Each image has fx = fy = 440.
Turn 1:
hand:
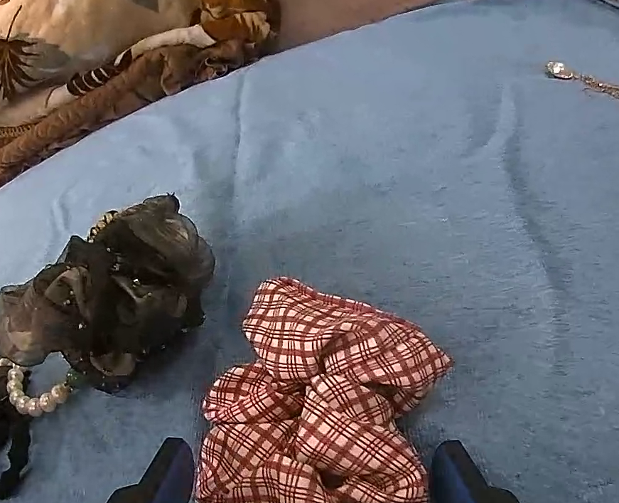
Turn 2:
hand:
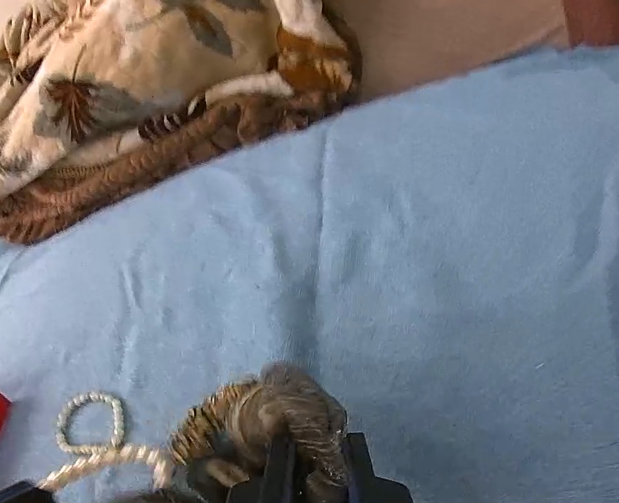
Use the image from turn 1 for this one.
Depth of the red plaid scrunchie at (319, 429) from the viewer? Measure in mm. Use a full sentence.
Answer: The camera is separated from the red plaid scrunchie at (319, 429) by 106 mm.
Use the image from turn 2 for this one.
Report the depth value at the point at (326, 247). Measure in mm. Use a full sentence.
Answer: The point at (326, 247) appears at a camera distance of 275 mm.
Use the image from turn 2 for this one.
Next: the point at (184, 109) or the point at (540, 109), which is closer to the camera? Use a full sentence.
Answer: Looking at the point at (184, 109) and the point at (540, 109), the camera sits closer to the point at (540, 109).
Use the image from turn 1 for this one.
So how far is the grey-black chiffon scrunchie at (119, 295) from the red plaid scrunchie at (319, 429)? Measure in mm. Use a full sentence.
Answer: Measured in 3D, the distance from the grey-black chiffon scrunchie at (119, 295) to the red plaid scrunchie at (319, 429) is 84 mm.
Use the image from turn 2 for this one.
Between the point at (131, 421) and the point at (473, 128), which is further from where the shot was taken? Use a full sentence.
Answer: Of the point at (473, 128) and the point at (131, 421), the one sitting further away is the point at (473, 128).
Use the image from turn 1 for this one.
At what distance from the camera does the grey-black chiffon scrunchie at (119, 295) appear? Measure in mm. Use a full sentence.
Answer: The z-distance from the camera to the grey-black chiffon scrunchie at (119, 295) is 141 mm.
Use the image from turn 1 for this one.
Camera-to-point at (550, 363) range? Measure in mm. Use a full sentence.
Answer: In camera coordinates, the point at (550, 363) has a depth of 129 mm.
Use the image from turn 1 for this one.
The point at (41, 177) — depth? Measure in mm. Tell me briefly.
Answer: The depth at the point at (41, 177) is 426 mm.
